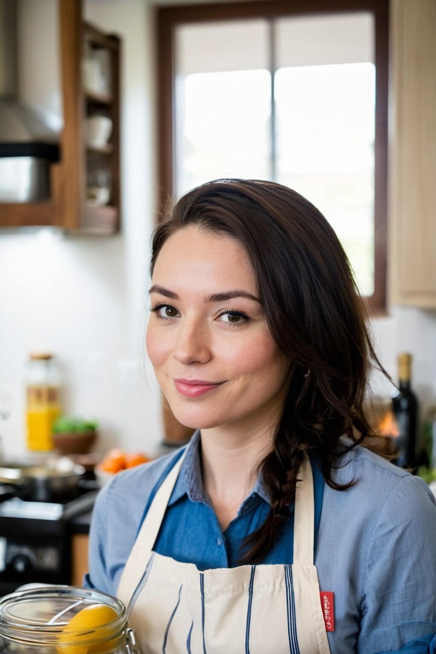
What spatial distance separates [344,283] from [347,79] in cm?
208

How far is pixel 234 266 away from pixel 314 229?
5.7 inches

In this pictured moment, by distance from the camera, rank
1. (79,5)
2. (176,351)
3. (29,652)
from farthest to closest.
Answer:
(79,5)
(176,351)
(29,652)

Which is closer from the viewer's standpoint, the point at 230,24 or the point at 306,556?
the point at 306,556

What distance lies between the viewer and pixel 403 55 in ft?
8.05

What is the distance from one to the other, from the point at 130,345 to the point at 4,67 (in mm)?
1241

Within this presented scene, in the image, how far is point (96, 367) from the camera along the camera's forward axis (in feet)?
10.9

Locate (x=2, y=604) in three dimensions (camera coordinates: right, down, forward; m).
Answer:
(-0.30, 0.38, 1.09)

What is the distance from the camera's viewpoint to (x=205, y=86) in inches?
128

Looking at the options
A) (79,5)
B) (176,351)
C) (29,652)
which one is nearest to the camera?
(29,652)

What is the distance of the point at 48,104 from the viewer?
3285mm

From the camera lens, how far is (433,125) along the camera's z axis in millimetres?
2438

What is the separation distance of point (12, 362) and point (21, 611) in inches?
96.6

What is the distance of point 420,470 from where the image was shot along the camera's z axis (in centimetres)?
246

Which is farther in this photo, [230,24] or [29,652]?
[230,24]

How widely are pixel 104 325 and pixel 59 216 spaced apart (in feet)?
1.89

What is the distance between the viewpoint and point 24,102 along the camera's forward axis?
10.7 feet

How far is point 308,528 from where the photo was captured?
1.21 m

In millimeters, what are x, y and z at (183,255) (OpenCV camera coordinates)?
(-52, -109, 1212)

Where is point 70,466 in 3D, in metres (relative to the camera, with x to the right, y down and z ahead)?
(-0.52, 0.49, 2.79)

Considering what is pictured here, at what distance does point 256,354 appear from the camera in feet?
3.83

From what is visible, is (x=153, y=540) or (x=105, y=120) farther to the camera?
(x=105, y=120)

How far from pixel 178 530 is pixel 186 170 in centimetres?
223
